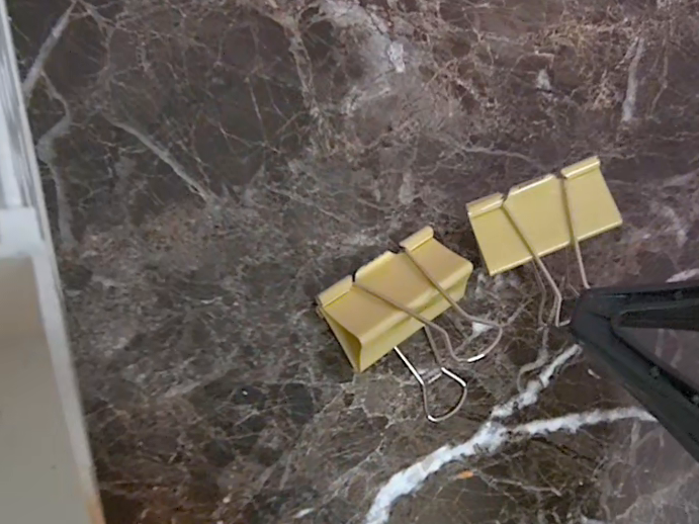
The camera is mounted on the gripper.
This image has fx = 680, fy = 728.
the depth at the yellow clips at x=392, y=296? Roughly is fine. 0.23 metres
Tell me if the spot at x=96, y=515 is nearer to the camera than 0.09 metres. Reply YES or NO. NO
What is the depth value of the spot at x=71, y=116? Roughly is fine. 0.23 metres
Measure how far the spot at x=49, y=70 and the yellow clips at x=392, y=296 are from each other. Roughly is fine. 0.12 metres
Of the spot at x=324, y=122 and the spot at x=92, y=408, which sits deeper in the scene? The spot at x=324, y=122
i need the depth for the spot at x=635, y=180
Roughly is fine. 0.30 metres
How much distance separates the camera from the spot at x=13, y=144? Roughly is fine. 0.22 metres
